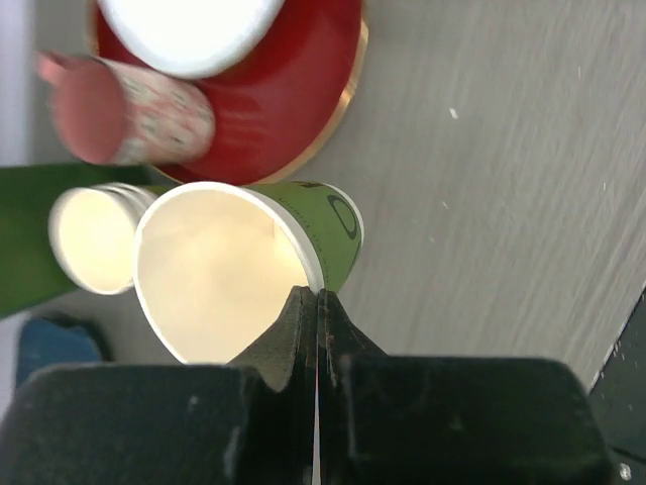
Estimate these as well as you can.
Q: How far back from the lens is the paper cup seen at (223, 252)?
Options: 199 millimeters | 286 millimeters
A: 199 millimeters
Q: What gripper opening do I need for the mug seen at (119, 113)?
Options: 81 millimeters | 164 millimeters
A: 81 millimeters
